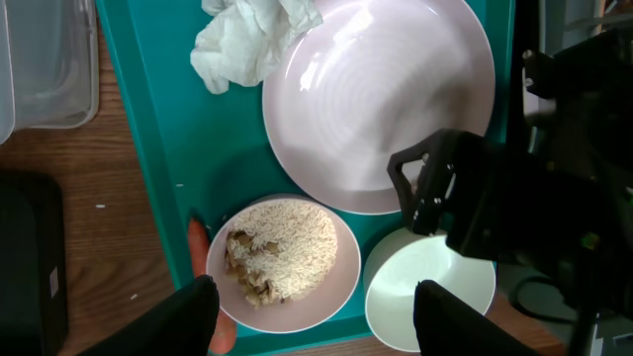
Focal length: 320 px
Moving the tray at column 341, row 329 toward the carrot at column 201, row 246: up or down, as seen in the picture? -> up
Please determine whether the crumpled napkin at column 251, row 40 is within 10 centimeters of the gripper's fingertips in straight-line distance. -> no
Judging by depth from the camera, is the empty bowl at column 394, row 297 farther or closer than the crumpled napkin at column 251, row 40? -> farther
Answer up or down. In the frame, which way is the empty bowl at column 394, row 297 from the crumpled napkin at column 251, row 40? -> down
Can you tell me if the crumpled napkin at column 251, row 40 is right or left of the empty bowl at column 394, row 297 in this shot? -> left
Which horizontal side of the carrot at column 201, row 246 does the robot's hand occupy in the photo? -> right
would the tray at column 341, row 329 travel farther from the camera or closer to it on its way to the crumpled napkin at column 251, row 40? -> closer
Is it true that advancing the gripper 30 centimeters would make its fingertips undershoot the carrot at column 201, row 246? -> no
